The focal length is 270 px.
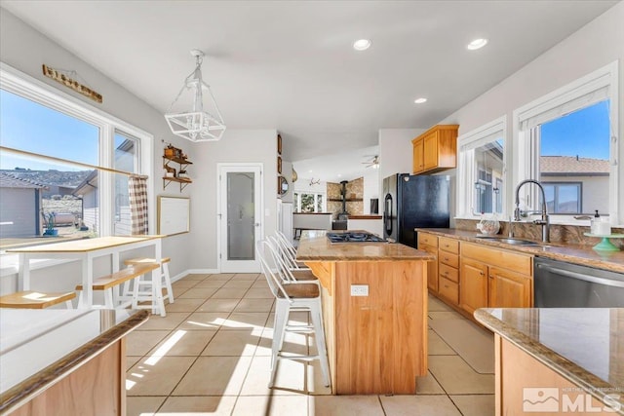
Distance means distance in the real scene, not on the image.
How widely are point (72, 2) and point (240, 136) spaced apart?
9.74 ft

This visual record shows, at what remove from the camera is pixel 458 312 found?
9.64 feet

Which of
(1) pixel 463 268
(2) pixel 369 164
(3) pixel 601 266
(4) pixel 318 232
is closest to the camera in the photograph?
(3) pixel 601 266

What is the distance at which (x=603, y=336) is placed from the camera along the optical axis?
1.87 ft

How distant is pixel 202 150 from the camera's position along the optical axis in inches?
189

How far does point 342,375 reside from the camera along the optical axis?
167 centimetres

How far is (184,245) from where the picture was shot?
15.1 feet

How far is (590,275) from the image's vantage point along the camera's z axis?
1506 mm

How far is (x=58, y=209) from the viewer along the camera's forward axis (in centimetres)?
251

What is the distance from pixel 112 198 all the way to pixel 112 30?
1.75 meters

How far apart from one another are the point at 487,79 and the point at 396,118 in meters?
1.40

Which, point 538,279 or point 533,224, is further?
point 533,224

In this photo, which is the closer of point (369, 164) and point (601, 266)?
point (601, 266)

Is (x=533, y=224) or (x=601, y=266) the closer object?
(x=601, y=266)

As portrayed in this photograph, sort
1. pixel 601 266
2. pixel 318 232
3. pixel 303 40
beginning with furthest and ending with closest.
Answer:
pixel 318 232 > pixel 303 40 > pixel 601 266

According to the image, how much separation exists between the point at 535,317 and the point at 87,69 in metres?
3.70

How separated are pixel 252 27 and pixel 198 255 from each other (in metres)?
3.82

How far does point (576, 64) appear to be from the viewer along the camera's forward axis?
2166 millimetres

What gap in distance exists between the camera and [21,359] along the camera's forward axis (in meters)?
0.55

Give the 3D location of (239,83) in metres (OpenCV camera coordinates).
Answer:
(-0.80, -1.38, 3.01)

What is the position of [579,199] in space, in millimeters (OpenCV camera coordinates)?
(2249, -74, 2295)

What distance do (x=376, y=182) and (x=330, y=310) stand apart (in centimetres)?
1061

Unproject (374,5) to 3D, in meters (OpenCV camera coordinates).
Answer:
(0.43, -1.38, 1.86)
